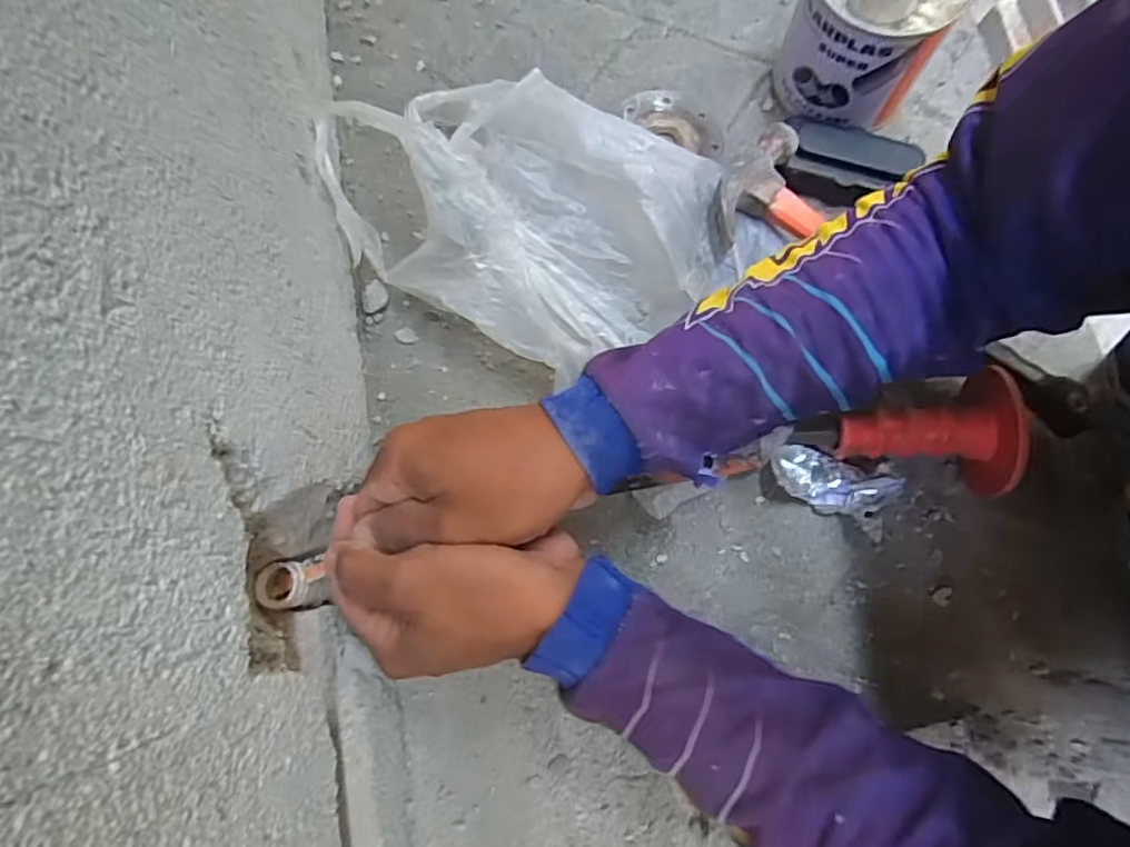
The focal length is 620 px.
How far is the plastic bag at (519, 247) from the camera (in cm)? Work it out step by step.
Edge pixels: (319, 110), (693, 304)
Real size: about 27.4 cm
Size in pixels = sqrt((693 - 319)^2 + (304 - 110)^2) = 421 px
Distance = focal length * real size / size in pixels = 620 * 27.4 / 421 = 40.4 cm
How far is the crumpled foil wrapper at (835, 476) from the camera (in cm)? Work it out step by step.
Edge pixels: (770, 457), (894, 498)
Real size: about 8.4 cm
Size in pixels = sqrt((894 - 770)^2 + (498 - 457)^2) = 131 px
Distance = focal length * real size / size in pixels = 620 * 8.4 / 131 = 39.8 cm
